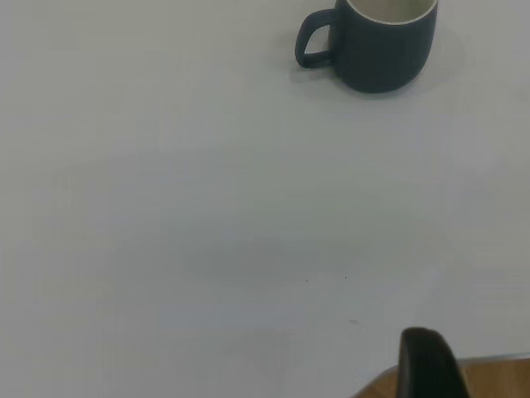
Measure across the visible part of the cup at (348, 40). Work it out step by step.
Real size ≈ 11.9 cm
Opposite edges: (296, 40), (432, 40)
Apparent size = 432 - 296 = 136 px
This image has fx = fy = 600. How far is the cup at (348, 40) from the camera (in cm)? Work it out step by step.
Distance = focal length · real size / apparent size = 600 · 11.9 / 136 = 52.5 cm
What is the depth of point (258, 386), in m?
0.461
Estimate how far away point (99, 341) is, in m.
0.470
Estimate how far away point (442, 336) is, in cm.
48.2
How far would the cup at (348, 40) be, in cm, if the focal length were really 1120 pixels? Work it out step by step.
Distance = focal length · real size / apparent size = 1120 · 11.9 / 136 = 98.0 cm
